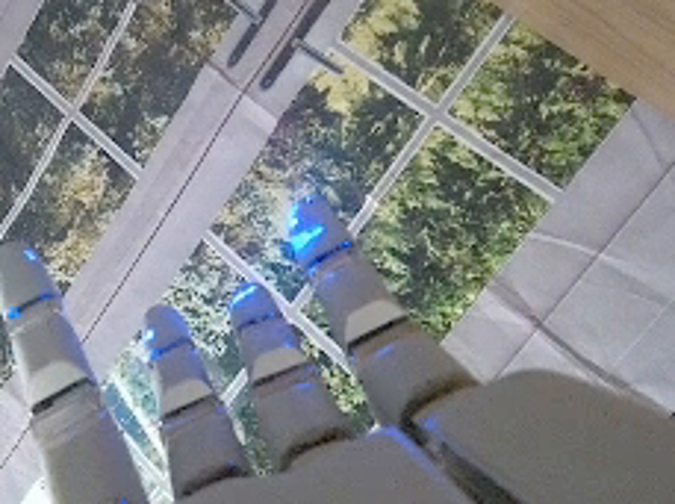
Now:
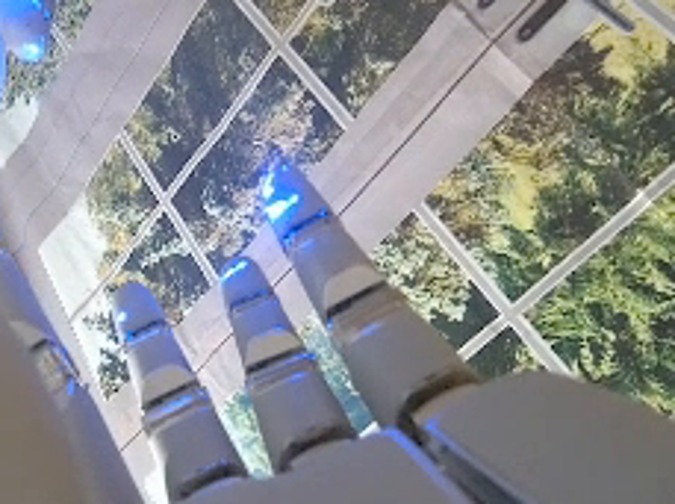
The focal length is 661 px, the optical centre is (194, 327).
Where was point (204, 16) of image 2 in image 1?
[0, 94]
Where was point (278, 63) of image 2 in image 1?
[71, 128]
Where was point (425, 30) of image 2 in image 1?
[190, 88]
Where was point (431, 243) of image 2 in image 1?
[220, 264]
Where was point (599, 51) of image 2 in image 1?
[322, 91]
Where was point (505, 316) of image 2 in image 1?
[287, 315]
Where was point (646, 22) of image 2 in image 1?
[351, 66]
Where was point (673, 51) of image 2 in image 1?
[372, 86]
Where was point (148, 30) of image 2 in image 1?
out of view
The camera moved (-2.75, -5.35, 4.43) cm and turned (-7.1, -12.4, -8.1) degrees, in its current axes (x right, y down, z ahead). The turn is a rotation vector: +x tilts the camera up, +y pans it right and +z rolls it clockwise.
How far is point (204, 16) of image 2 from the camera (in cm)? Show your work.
Same point in image 1: (0, 94)
Lens distortion: small, but non-square pixels can throw off triangulation
Estimated depth ≈ 71.9 cm
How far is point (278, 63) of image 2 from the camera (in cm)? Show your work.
Same point in image 1: (71, 128)
Lens distortion: small, but non-square pixels can throw off triangulation
Estimated depth ≈ 65.6 cm
